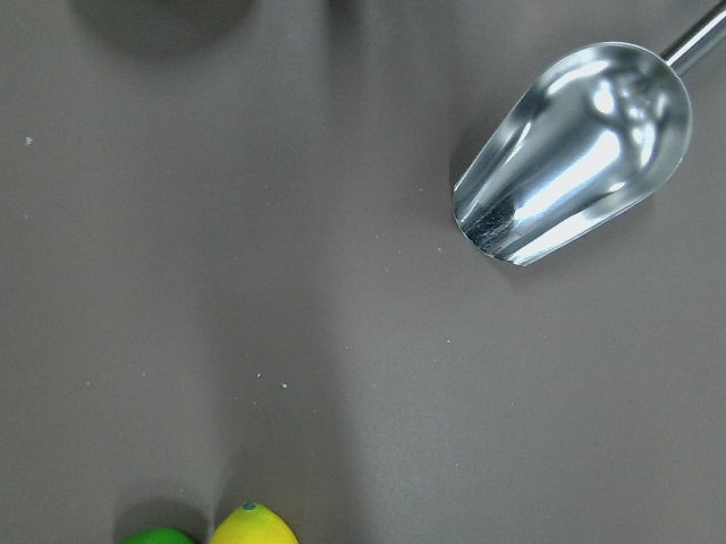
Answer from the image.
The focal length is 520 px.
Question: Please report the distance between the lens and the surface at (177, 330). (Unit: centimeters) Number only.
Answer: 36.6

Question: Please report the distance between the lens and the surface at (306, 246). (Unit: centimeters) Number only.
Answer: 35.8

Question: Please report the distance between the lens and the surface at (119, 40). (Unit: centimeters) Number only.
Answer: 35.6

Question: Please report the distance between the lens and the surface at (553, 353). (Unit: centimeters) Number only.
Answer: 35.5

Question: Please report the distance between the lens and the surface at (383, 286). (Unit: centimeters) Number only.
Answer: 35.7

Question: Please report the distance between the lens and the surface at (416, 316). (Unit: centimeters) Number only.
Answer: 35.8

